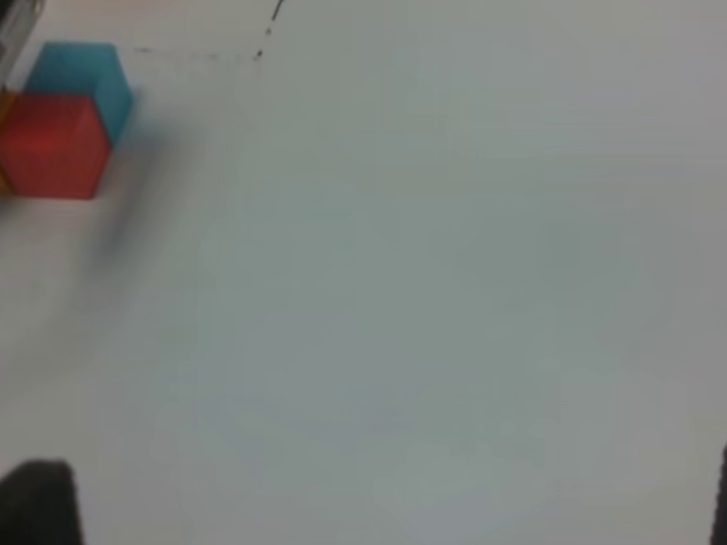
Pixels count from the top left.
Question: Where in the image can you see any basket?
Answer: Not found

Question: Where in the image do you see any unframed cubes, and how far from the camera (in centimeters)?
Answer: column 53, row 144, 44.4 cm

Question: Depth reading at the surface at column 269, row 172 in centimeters?
Answer: 47.0

